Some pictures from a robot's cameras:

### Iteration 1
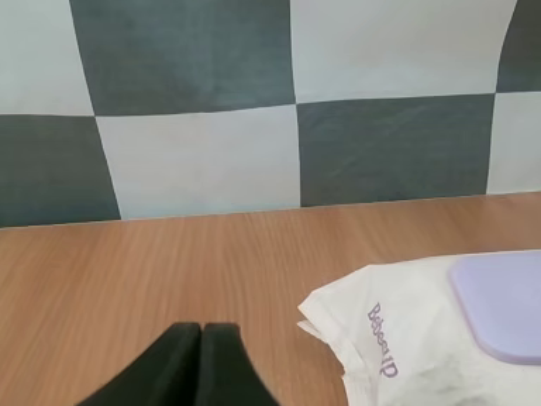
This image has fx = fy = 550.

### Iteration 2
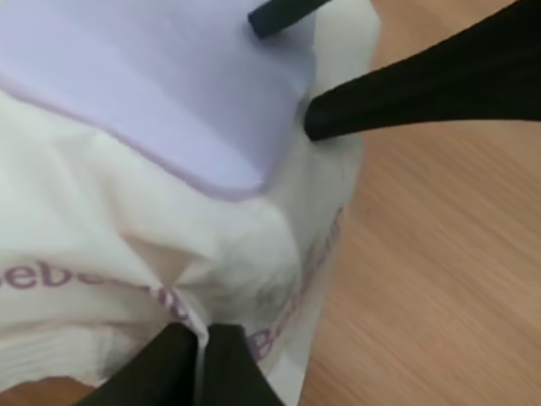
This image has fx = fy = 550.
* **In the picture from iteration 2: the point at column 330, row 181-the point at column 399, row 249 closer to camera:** The point at column 330, row 181
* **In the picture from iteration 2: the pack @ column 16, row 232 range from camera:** 11.1 centimeters
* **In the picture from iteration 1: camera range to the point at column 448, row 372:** 20.9 centimeters
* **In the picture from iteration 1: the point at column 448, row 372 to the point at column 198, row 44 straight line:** 28.5 centimeters
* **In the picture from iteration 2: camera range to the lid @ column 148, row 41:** 13.6 centimeters
